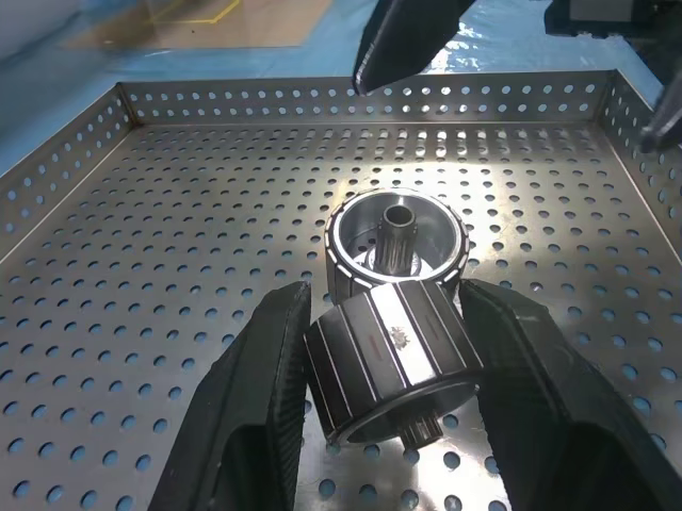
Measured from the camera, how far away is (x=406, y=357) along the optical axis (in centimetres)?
7.9

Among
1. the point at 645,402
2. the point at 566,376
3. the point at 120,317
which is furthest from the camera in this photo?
the point at 120,317

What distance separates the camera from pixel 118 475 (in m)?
0.160

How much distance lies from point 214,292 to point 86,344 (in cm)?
6.7

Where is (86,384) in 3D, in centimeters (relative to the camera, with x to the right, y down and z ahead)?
(-11.8, 5.9, 19.4)

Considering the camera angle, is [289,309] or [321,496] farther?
[321,496]

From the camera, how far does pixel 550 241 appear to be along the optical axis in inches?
9.01

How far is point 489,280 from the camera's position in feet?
0.712

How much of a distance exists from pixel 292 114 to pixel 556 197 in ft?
0.706

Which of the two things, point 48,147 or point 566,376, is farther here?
point 48,147

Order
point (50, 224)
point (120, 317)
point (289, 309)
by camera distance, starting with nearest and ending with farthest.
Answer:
point (289, 309) < point (120, 317) < point (50, 224)

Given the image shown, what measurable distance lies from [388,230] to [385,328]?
0.095 ft

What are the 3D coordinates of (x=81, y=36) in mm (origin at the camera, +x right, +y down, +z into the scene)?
(-387, -337, 620)

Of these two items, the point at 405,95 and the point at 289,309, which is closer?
the point at 289,309

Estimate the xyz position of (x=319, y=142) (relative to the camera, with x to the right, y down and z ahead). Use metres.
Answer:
(-0.016, -0.093, 0.329)

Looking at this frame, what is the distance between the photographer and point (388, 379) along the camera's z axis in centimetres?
7.7

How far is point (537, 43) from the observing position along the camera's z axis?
0.431m

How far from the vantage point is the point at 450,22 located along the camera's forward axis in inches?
4.88

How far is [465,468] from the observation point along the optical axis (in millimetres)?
150

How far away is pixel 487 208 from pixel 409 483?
168 millimetres

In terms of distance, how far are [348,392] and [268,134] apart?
303 mm

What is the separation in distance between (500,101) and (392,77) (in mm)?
232

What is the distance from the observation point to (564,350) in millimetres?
69
